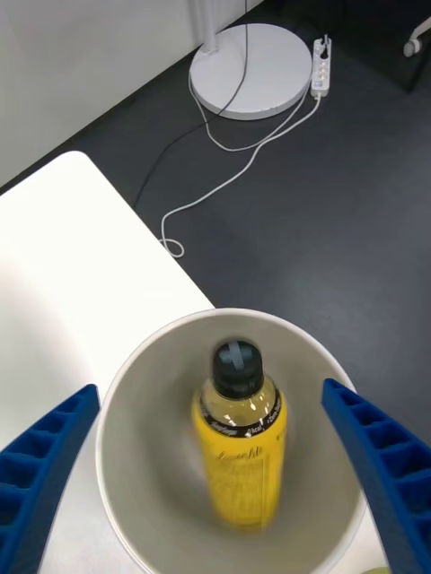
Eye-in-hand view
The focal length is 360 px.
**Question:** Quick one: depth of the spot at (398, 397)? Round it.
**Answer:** Depth: 1.1m.

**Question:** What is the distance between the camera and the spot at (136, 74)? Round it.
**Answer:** That's 1.7m.

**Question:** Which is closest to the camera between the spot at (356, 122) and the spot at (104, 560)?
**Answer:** The spot at (104, 560), by the look of it.

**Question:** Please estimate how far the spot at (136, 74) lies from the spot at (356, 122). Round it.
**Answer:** approx 1.1m

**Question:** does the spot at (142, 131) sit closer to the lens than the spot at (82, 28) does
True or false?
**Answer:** false

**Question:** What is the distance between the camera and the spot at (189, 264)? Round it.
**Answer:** 1.4m, roughly.

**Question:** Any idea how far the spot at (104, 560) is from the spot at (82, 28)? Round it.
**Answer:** Around 1.7m.

